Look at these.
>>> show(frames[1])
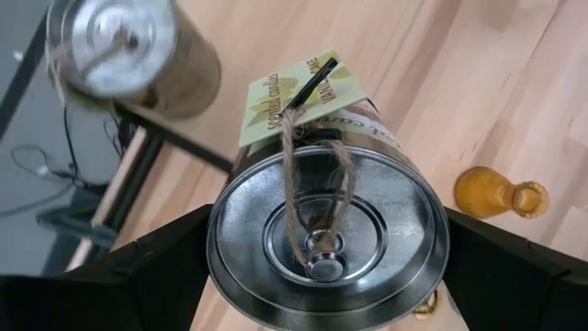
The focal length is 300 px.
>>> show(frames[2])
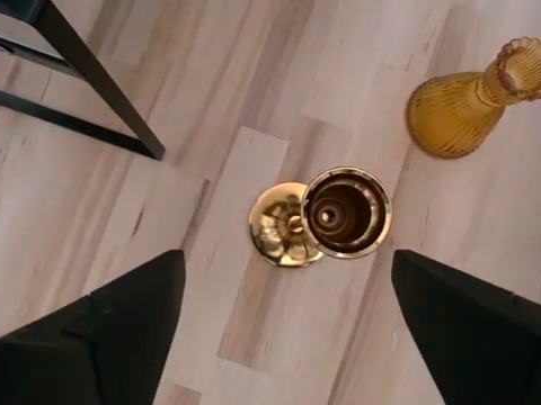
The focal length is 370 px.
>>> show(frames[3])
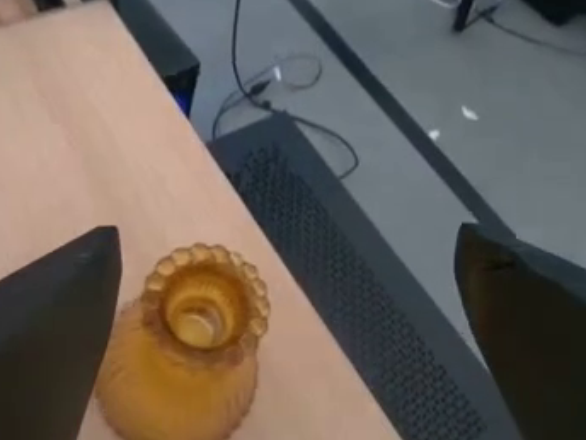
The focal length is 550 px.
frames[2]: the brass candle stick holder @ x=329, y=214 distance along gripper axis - 3.1 cm
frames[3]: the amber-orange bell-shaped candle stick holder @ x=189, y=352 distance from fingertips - 8.0 cm
